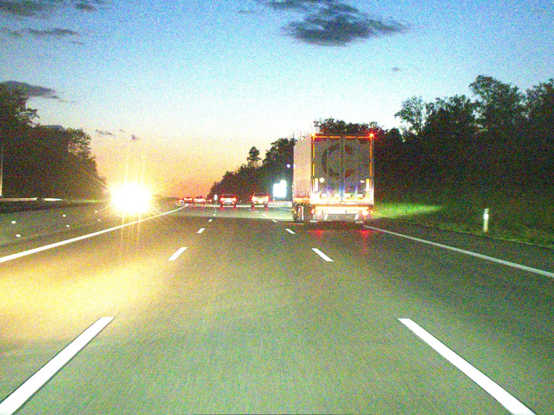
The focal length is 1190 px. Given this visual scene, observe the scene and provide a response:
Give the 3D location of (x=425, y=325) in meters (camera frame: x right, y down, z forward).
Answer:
(1.72, 1.36, 13.76)

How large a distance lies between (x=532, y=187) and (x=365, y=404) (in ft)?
187

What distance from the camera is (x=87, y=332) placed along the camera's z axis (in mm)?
12861

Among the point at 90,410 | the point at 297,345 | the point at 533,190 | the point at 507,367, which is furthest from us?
the point at 533,190

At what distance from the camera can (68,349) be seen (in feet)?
37.4

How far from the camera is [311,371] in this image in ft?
33.3

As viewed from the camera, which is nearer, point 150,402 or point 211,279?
point 150,402

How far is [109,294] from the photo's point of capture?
57.2 feet

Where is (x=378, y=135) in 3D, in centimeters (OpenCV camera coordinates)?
(409, -289, 4801)

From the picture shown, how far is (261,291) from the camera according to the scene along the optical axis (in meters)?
18.3

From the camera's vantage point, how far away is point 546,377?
9.93 meters

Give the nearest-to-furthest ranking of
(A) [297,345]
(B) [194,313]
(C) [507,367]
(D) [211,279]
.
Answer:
(C) [507,367], (A) [297,345], (B) [194,313], (D) [211,279]

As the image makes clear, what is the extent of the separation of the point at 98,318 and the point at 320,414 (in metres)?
6.49

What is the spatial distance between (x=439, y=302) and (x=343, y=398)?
811 centimetres

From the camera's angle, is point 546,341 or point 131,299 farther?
point 131,299

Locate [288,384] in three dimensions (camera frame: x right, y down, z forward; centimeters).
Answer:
(9, 141, 948)

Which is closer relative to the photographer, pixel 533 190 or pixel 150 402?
pixel 150 402

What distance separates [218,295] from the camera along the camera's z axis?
17.6 metres

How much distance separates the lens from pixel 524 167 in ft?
231

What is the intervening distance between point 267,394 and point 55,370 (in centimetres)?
206

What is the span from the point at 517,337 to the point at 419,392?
399 cm

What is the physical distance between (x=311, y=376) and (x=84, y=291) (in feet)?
28.9

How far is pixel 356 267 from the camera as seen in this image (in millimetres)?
24349
